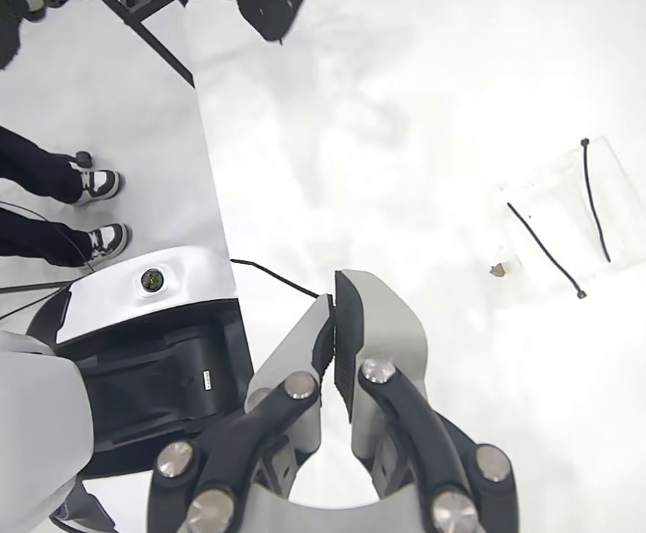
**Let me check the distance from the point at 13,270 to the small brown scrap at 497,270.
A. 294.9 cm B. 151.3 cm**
B

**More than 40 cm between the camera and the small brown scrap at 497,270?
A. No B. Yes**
A

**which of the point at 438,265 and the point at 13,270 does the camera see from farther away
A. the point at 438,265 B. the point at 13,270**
B

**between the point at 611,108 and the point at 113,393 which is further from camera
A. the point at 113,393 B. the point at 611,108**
A

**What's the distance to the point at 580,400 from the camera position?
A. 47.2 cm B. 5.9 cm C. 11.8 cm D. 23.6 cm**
D

